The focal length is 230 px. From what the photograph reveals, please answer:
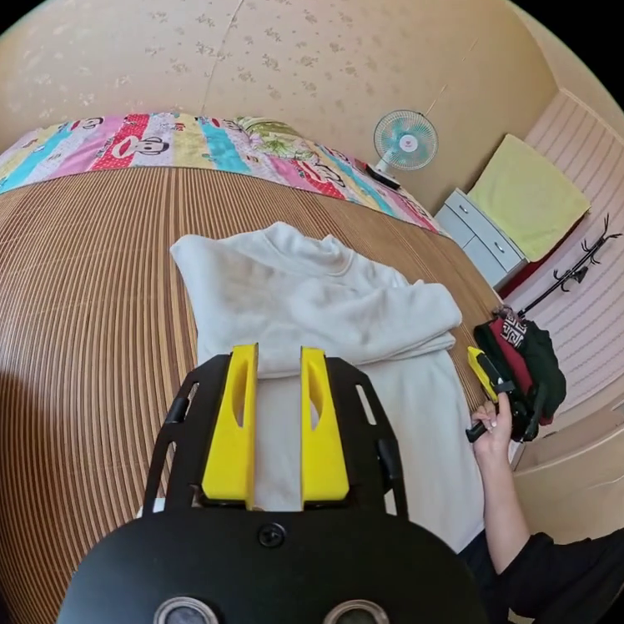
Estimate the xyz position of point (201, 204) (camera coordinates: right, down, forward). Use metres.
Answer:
(-0.203, -0.213, 0.400)

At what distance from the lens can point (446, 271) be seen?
77.8 cm

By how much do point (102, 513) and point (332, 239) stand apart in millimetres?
517

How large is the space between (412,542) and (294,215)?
0.566m

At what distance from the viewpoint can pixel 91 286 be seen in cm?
21.0

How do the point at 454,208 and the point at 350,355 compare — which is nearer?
the point at 350,355

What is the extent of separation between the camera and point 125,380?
17.3 centimetres

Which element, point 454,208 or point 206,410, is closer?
point 206,410

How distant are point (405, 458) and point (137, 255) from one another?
17.68 inches

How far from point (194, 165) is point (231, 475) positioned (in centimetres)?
67.1

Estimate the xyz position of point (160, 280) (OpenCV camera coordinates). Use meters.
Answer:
(-0.190, -0.047, 0.261)

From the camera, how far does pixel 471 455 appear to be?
11.85 inches

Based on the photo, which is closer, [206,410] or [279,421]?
[206,410]

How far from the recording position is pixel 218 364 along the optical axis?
0.322ft

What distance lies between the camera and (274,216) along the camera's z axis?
482 mm

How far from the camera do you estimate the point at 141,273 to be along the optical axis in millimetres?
254

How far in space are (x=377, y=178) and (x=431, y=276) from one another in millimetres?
891

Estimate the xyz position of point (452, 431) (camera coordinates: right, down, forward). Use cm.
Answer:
(23.4, 18.0, 31.2)

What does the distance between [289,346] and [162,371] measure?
0.135 meters

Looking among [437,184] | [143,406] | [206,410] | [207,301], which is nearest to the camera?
[206,410]

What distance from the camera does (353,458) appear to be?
0.215 feet

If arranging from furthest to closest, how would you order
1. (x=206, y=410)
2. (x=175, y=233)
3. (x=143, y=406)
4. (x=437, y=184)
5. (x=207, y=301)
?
1. (x=437, y=184)
2. (x=175, y=233)
3. (x=207, y=301)
4. (x=143, y=406)
5. (x=206, y=410)

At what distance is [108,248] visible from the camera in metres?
0.251
